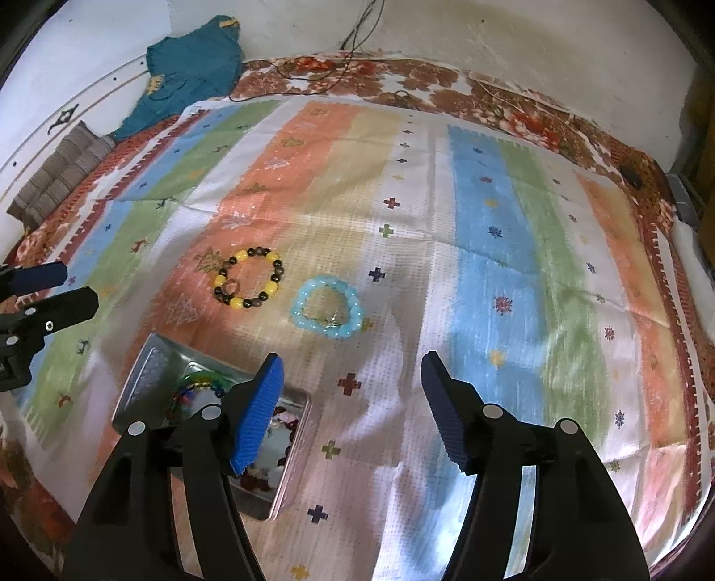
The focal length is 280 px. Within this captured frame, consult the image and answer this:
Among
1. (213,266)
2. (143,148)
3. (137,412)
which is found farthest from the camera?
(143,148)

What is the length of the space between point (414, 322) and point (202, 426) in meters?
0.21

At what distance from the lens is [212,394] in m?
0.21

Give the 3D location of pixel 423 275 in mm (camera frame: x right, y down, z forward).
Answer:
(68, -17, 275)

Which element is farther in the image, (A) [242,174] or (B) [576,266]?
(A) [242,174]

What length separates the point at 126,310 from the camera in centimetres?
24.0

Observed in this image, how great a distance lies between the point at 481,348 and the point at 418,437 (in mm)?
106

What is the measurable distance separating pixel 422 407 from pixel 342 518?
0.11 metres

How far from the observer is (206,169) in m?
0.39

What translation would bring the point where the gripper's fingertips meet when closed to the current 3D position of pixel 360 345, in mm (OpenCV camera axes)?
(2, 11, 114)

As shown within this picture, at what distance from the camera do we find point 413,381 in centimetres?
22.5

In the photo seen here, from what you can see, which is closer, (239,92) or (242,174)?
(242,174)

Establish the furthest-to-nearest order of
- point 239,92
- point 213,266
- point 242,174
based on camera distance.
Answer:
1. point 239,92
2. point 242,174
3. point 213,266

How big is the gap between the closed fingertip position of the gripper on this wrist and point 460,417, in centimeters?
6.4

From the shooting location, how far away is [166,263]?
28.1 centimetres

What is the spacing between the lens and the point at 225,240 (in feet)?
1.01

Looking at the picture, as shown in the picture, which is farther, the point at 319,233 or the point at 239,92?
the point at 239,92

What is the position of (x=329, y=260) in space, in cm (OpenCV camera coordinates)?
(-3.0, -3.4, 29.3)

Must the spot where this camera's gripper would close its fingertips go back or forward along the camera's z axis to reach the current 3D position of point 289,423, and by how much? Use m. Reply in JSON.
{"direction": "forward", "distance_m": 0.069}

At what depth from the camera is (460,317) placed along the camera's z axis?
0.26 metres

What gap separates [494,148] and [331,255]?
441mm

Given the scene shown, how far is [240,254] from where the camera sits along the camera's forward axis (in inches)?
11.58

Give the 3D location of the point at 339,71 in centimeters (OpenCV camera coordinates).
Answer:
(-5.3, -66.8, 63.5)

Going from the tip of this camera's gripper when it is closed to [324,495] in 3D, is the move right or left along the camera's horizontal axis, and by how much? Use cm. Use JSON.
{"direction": "left", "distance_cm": 2.6}

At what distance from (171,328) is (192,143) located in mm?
442

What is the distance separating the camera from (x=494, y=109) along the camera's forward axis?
1.817 ft

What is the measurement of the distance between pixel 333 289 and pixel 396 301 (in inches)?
2.52
